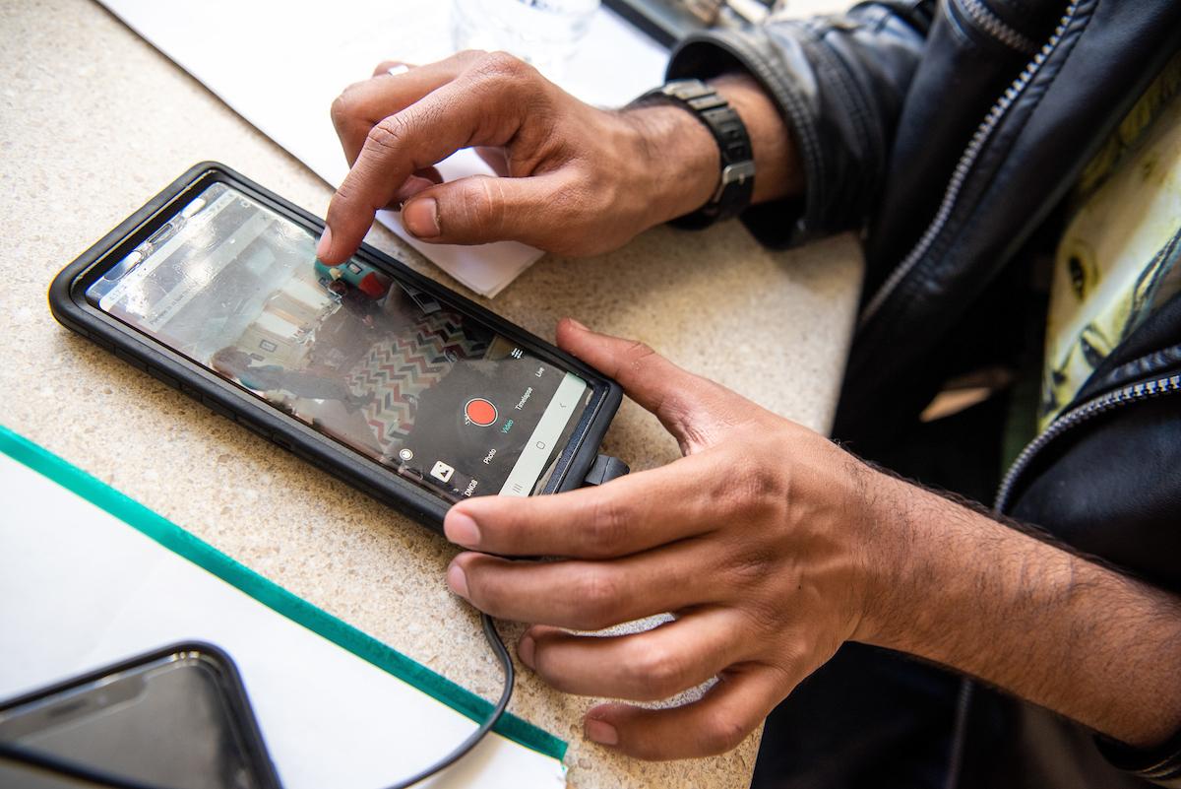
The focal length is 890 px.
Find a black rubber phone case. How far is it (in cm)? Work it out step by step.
Location: (272, 417)
Edges: (64, 271), (592, 460)
Size in the image = √((592 − 64)² + (460 − 271)²) = 561 px
Physical size ≈ 14.6 cm
Depth = focal length × physical size ÷ size in the image = 890 × 14.6 ÷ 561 = 23.2 cm
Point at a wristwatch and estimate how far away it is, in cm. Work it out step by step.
Location: (726, 148)
Edges: (690, 79), (736, 215)
Size in the image = √((736 − 690)² + (215 − 79)²) = 144 px
Physical size ≈ 5.3 cm
Depth = focal length × physical size ÷ size in the image = 890 × 5.3 ÷ 144 = 32.8 cm
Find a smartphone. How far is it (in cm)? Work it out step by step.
Location: (333, 351)
Edges: (93, 247), (592, 460)
Size in the image = √((592 − 93)² + (460 − 247)²) = 543 px
Physical size ≈ 15.0 cm
Depth = focal length × physical size ÷ size in the image = 890 × 15.0 ÷ 543 = 24.6 cm
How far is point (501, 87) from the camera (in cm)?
26.4
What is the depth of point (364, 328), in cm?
25.1
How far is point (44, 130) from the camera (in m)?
0.269
